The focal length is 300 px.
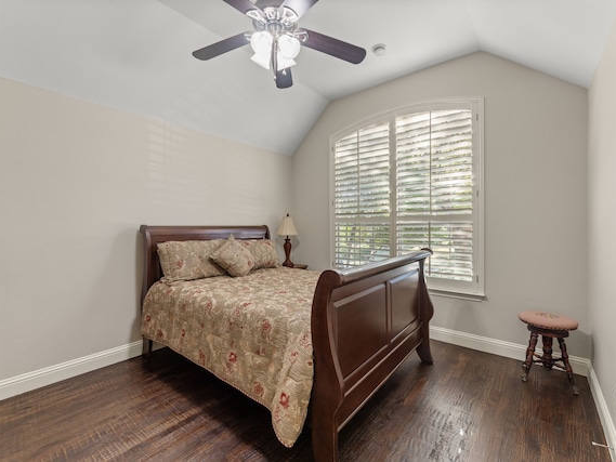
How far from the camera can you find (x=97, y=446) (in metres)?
1.68

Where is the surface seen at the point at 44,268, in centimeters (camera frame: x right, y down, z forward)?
(-208, 30, 234)

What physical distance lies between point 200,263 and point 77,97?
1740 millimetres

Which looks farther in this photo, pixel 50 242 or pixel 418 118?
pixel 418 118

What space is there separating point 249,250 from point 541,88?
3.18 metres

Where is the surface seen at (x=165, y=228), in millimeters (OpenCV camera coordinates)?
(-1446, -20, 2995)

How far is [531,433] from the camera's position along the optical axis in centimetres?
175

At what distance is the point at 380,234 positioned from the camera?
355 cm

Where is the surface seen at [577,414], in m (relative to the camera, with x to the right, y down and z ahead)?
(1.74, 1.19, 1.91)

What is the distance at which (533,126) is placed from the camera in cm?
262

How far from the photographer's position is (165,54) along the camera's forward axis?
2.54 m

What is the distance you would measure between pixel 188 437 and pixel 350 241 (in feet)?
8.77

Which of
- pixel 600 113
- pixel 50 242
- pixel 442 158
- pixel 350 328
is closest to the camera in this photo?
pixel 350 328

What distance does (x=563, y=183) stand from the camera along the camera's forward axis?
2497mm

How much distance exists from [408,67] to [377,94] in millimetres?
482

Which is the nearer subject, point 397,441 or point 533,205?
point 397,441

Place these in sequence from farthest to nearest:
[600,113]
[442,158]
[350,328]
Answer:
1. [442,158]
2. [600,113]
3. [350,328]

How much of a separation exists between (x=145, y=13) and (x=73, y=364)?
2849 mm

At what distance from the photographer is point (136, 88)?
267cm

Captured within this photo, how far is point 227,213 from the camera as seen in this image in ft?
12.1

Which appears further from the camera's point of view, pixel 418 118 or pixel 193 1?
pixel 418 118

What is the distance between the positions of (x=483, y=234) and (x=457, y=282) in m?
0.55

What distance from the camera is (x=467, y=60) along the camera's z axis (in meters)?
2.94
